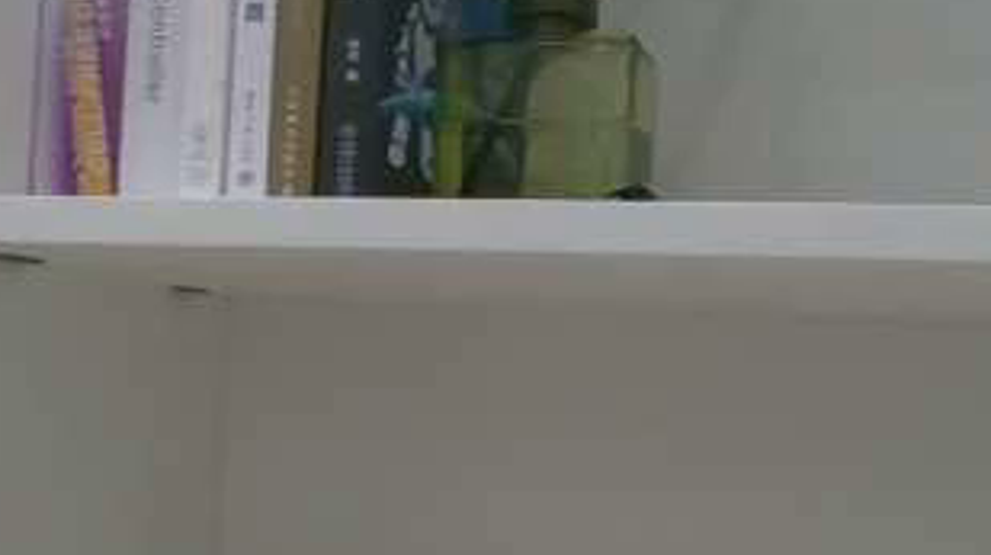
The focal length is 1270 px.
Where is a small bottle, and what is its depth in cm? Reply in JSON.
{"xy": [546, 113], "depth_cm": 54.9}
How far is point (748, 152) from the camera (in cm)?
65.0
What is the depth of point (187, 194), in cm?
51.5
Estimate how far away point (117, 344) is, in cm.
61.1
